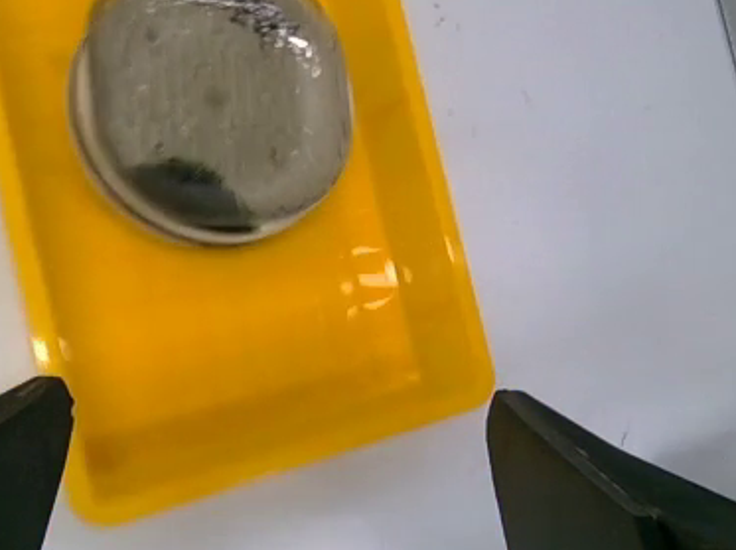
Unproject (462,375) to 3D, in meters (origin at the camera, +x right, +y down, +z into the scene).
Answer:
(0.055, 0.060, 0.465)

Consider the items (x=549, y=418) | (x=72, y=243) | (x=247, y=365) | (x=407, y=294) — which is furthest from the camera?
(x=407, y=294)

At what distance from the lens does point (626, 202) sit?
615 millimetres

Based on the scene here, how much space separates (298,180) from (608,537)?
36.2 centimetres

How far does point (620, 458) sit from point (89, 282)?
0.36m

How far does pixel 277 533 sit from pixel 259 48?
28.1 centimetres

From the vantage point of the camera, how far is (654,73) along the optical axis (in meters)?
0.65

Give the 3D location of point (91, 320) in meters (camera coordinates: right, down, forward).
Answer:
(-0.151, 0.025, 0.411)

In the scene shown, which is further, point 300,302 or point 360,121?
point 360,121

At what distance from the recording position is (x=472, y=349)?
456mm

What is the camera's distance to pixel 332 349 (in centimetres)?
47.6

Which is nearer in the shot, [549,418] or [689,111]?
[549,418]

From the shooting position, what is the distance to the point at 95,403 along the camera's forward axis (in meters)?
0.41

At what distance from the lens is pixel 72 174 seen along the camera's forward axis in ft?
1.37

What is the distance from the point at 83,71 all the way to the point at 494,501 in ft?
1.20

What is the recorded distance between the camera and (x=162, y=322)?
0.43 m

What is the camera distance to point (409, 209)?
48.0cm

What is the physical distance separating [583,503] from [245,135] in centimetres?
36.7

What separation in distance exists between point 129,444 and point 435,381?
7.45 inches

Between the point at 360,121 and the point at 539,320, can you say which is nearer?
the point at 360,121

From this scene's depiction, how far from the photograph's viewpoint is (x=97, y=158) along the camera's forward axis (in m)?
0.38

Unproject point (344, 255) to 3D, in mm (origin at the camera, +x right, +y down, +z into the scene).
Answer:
(-16, -12, 490)

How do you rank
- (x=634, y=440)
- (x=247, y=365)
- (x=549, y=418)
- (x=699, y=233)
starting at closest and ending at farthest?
(x=549, y=418) < (x=247, y=365) < (x=634, y=440) < (x=699, y=233)
